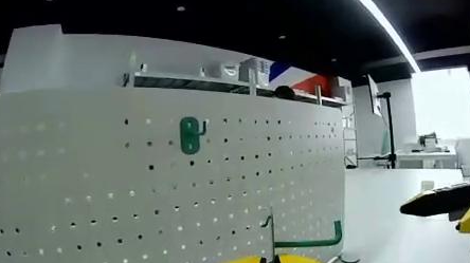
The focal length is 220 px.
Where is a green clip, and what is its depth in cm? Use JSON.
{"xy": [190, 126], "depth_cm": 25.9}
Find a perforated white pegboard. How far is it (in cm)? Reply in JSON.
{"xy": [95, 226], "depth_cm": 17.7}
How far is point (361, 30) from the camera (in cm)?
311.0
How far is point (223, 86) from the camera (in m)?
2.660
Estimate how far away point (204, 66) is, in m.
2.889
